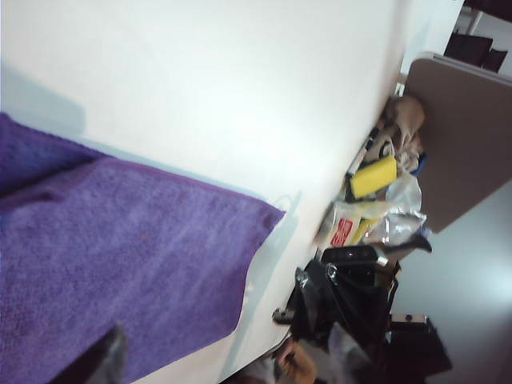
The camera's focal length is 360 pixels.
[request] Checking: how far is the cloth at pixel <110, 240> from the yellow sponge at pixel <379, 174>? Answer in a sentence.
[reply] A string stretched from the cloth at pixel <110, 240> to the yellow sponge at pixel <379, 174> would measure 716 mm.
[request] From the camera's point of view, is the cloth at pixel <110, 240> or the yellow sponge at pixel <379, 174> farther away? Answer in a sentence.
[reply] Between the yellow sponge at pixel <379, 174> and the cloth at pixel <110, 240>, the object deeper in the scene is the yellow sponge.
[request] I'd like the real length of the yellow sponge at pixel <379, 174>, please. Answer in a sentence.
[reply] Lengthwise, the yellow sponge at pixel <379, 174> comes in at around 110 mm.
